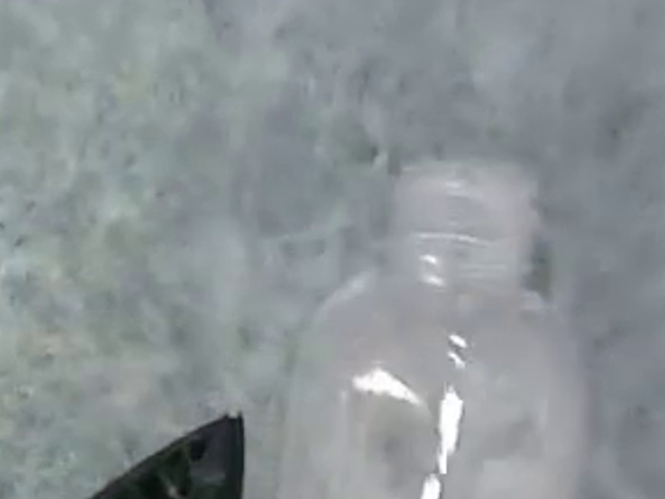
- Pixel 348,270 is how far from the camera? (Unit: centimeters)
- Approximately 17.2 centimeters.
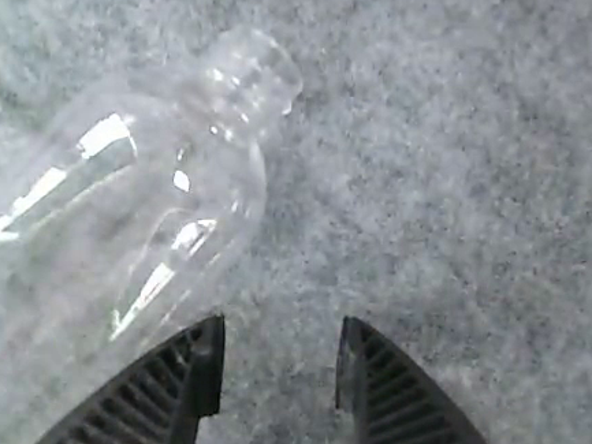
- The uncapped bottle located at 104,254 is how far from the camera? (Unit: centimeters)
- Approximately 13.6 centimeters.
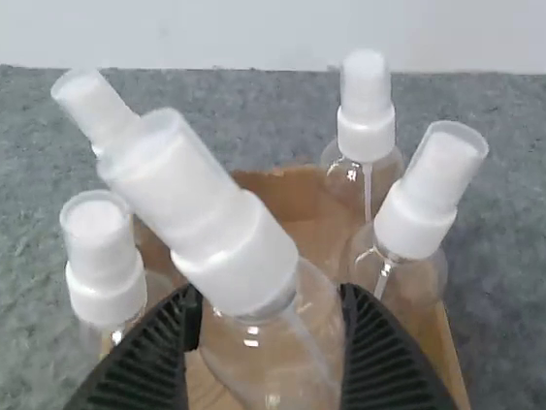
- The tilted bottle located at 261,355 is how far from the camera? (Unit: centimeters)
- Approximately 11.9 centimeters.
